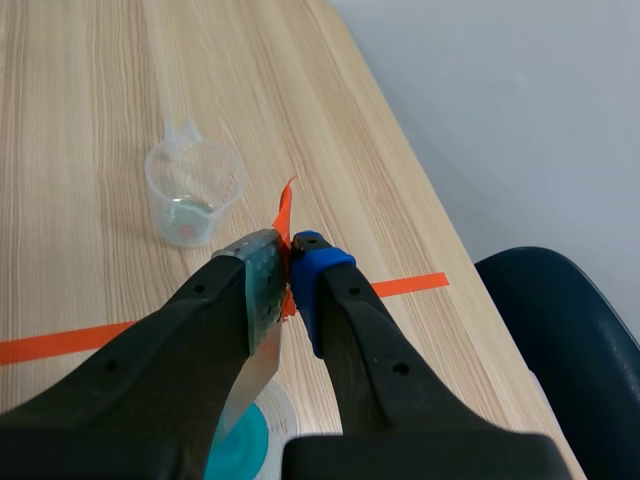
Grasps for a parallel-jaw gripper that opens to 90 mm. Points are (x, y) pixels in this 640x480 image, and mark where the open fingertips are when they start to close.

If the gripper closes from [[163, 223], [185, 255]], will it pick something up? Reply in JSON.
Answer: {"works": false, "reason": "finger_hits_object"}

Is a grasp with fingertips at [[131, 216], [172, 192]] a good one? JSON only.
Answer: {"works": true}

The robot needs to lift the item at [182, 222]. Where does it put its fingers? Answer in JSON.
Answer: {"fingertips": [[188, 176], [243, 166]]}

